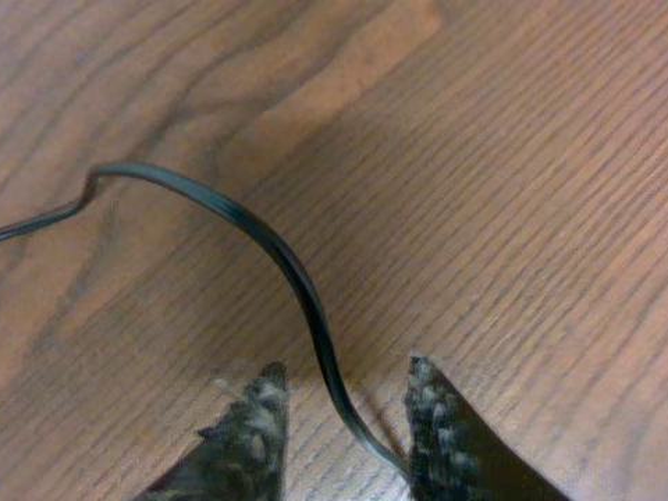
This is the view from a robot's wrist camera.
How far away from the viewer does the surface at <427, 302> sit? [mm] Format: JSON
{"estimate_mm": 149}
Depth of the surface at <508, 386> from the viewer? [mm] Format: JSON
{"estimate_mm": 144}
How far is it from the surface at <166, 251> over to the surface at <354, 337>? [mm] Format: JSON
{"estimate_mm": 69}
The surface at <354, 337> closer than 90mm to the lens? Format: JSON
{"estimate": false}
Between the surface at <29, 263> and the surface at <448, 402>, which is at greater depth? Format: JSON
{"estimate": "surface at <29, 263>"}
Tell me the distance from the viewpoint to the surface at <255, 183>. [mm] Format: JSON
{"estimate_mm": 157}
What's the distance from my viewpoint to the surface at <166, 251>? [mm] Format: JSON
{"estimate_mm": 153}
